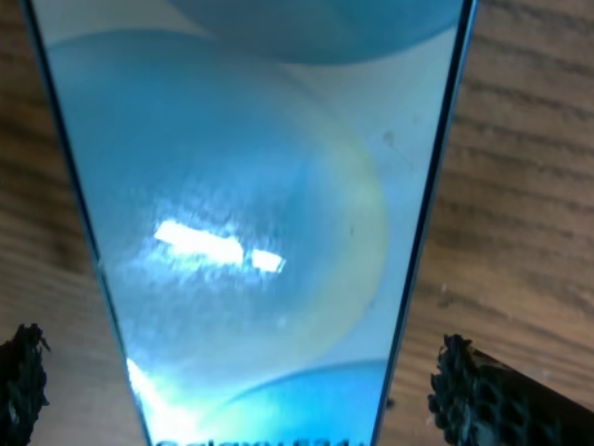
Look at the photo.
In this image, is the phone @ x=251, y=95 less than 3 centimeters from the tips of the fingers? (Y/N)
N

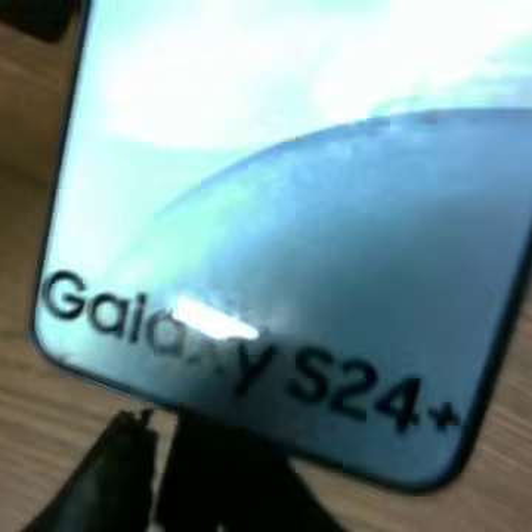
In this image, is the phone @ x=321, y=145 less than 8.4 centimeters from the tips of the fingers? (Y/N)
Y

